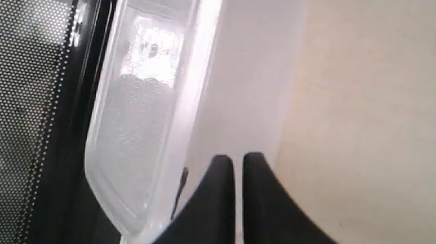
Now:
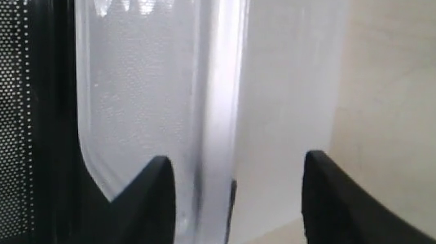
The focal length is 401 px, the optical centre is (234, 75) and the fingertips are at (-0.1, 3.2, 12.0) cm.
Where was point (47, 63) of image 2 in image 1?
[72, 103]
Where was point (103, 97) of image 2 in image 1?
[111, 114]
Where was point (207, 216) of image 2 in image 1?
[160, 193]
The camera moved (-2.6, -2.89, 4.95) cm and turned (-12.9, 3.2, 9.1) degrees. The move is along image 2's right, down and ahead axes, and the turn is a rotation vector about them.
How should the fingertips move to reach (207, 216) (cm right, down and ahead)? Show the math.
In image 1: (160, 193)
Lens distortion: small
With the camera's turn undone = (160, 193) rotated by (12.9, -3.2, -9.1) degrees = (152, 112)
Shift in y = 112 - 216 = -104 px
Pixels from centre = 112 - 75 = 37 px
Depth = (focal length * move down - pixels from centre * move ahead) / shift = (401 * (-2.89) - 37 * 4.95) / (-104) = (-1158.89 - 183.15) / (-104) = -1342.04 / (-104) = 12.9 cm
Right of the camera = (x - centre x) * depth / focal length = (207 - 234) * 12.9 / 401 = -0.9 cm
Down from the camera = (y - centre y) * depth / focal length = (216 - 75) * 12.9 / 401 = 4.5 cm
From the fingertips = (right, down, depth) - fingertips = (-0.9, 4.5, 12.9) - (-0.1, 3.2, 12.0) = (-0.8, 1.3, 0.9) cm
Would closing now pinch that exact spot? maybe
